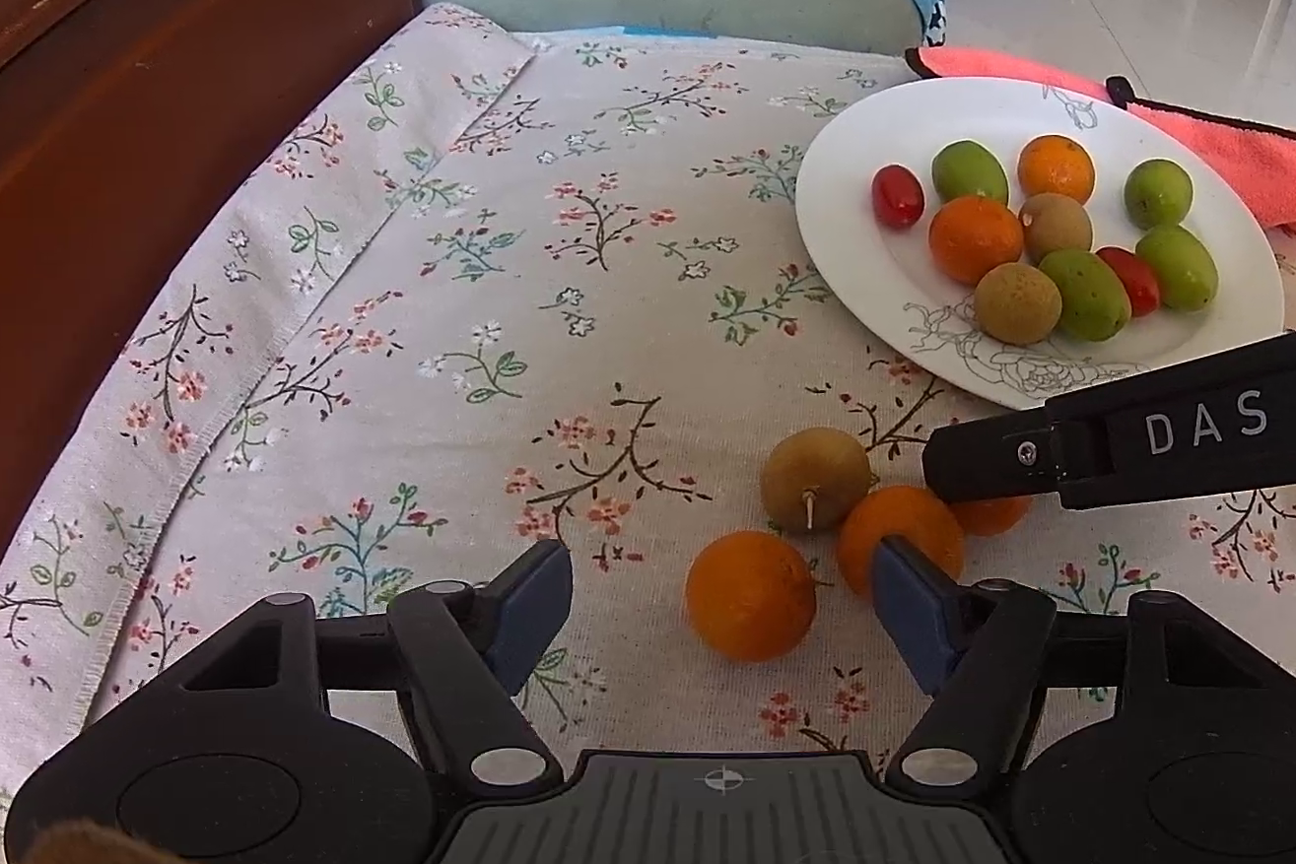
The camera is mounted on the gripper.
Operator: If someone slid the white plate at (881, 275) over to the brown kiwi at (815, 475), would it travel up or down in the frame?
[a] down
[b] up
Robot: a
Operator: Given a 7 centimeters finger opening, is the brown kiwi too wide?
[a] No
[b] Yes
Robot: a
Operator: In this wrist photo, which way must the white plate at (881, 275) be shifted sideways to sit at the horizontal centre?
[a] left
[b] right
Robot: a
